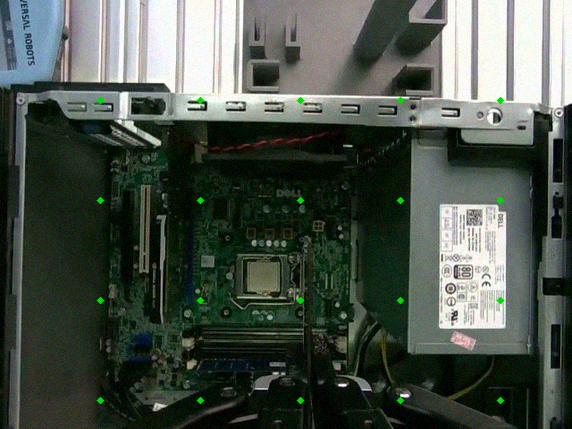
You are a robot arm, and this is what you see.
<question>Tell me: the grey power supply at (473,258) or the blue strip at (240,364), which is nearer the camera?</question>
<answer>grey power supply</answer>
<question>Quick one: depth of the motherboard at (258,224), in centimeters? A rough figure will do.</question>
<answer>36</answer>
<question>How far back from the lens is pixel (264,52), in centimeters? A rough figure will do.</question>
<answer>36</answer>
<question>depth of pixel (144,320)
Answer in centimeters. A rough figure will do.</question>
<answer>36</answer>
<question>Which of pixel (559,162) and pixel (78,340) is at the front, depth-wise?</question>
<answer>pixel (559,162)</answer>
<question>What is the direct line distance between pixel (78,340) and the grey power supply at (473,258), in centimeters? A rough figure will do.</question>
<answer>32</answer>
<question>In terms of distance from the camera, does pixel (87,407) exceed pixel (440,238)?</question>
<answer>Yes.</answer>
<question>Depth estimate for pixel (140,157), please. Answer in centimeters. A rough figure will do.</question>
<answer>36</answer>
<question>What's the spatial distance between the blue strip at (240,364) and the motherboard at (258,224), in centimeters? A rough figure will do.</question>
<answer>14</answer>
